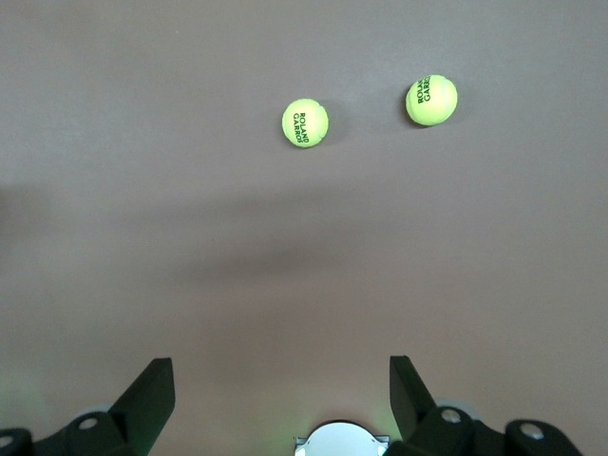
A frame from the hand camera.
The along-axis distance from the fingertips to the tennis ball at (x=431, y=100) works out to 34.8cm.
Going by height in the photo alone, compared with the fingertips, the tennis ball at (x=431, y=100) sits higher.
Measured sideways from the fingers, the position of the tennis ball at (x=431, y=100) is 18.2cm to the right.
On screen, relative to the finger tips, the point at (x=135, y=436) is lower.
